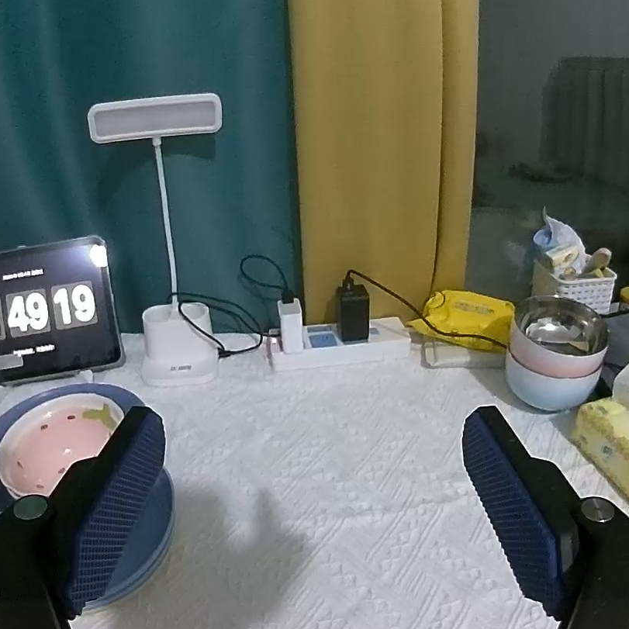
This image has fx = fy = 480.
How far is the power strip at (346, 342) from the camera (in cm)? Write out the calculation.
True span ~ 18.9 cm
Edges: (269, 351), (410, 336)
Apparent span = sqrt((410 - 269)**2 + (351 - 336)**2) = 142 px
Depth = focal length * true span / apparent span = 480 * 18.9 / 142 = 63.9 cm
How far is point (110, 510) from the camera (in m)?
0.082
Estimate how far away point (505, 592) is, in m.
0.295
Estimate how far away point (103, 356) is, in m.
0.593
